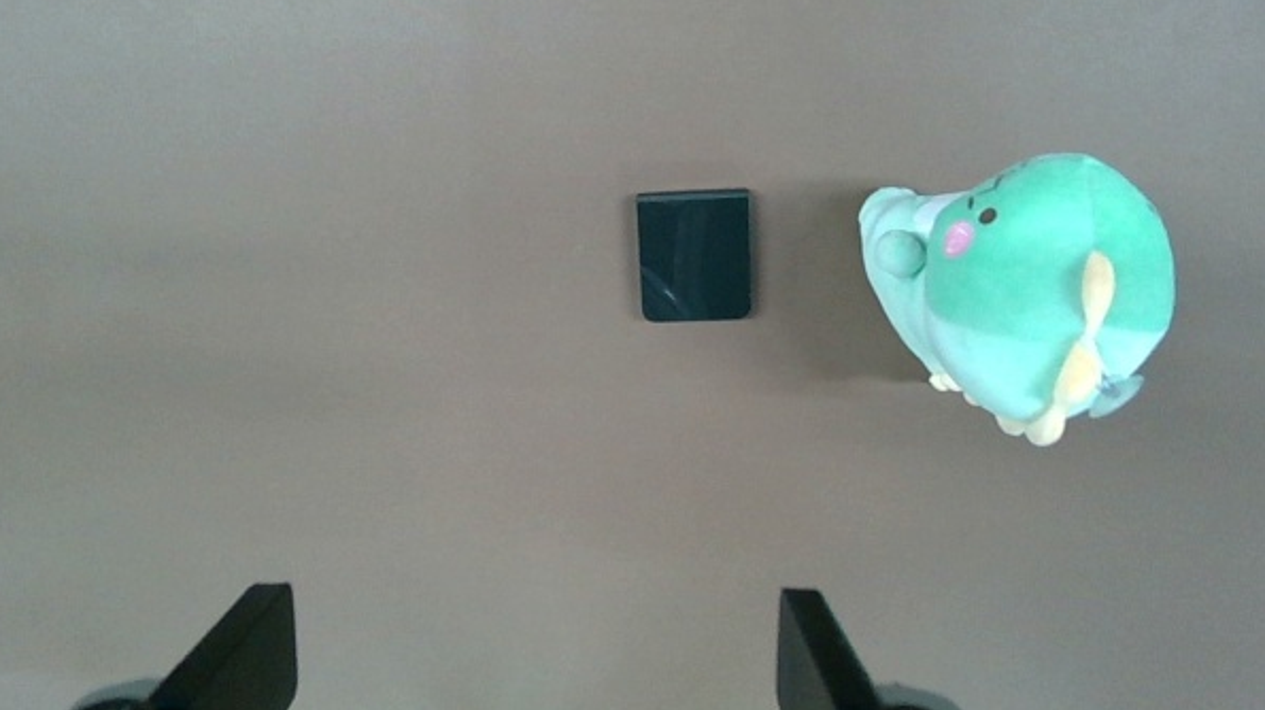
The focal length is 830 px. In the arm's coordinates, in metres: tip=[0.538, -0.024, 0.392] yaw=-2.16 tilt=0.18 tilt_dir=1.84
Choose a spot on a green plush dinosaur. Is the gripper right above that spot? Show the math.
Green plush dinosaur: pixel (1025, 283)
Where the gripper would land: (646, 253)
Gap right in the picture ≈ 0.171 m
Gap up in the picture ≈ 0.021 m, after correcting for the viewing angle (in raw pixels, the point is below the landing spot)
Picture right, in the arm's axes = (cos(yaw), sin(yaw)) = (cos(-2.16), sin(-2.16)) = (-0.556, -0.831)
Picture up, in the arm's axes = (-sin(yaw), cos(yaw)) = (0.831, -0.556)
Move = gap right × picture right + gap up × picture up = 0.171 × (-0.556, -0.831) + 0.021 × (0.831, -0.556) = (-0.078, -0.154) m
Target = tip + move = (0.538, -0.024) + (-0.078, -0.154) = (0.460, -0.178) m
Distance to move = √((-0.078)² + (-0.154)²) = 0.173 m
Lined up (within 0.02 m)? 0.173 ≥ 0.02, so no
